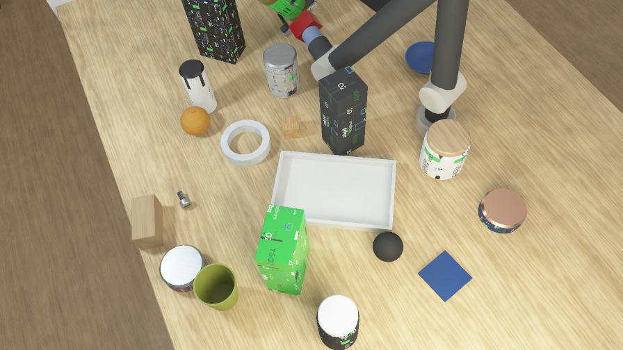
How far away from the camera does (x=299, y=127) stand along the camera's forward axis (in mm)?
1092

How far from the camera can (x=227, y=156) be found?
1070 mm

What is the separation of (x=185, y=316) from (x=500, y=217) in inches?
24.18

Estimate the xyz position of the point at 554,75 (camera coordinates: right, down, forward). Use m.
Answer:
(0.556, -0.228, 1.150)

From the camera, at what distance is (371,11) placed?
128.5 cm

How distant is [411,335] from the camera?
883mm

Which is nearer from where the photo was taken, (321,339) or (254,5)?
(321,339)

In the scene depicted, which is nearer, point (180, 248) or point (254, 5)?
point (180, 248)

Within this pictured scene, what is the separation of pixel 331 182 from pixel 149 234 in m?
0.37

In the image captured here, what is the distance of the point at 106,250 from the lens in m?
1.68

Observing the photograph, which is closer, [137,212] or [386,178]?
[137,212]

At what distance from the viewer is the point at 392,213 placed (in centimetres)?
97.9

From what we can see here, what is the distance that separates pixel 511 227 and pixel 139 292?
3.826 ft

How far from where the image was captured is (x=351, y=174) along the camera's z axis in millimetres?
1048

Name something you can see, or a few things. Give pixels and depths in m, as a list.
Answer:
- box (343,110): 0.933 m
- ball (388,246): 0.910 m
- can (181,267): 0.934 m

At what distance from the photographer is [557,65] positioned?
116.4 centimetres

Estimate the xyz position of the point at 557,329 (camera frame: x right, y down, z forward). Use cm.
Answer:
(42.8, 26.9, 87.5)

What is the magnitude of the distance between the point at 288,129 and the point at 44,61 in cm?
155.6
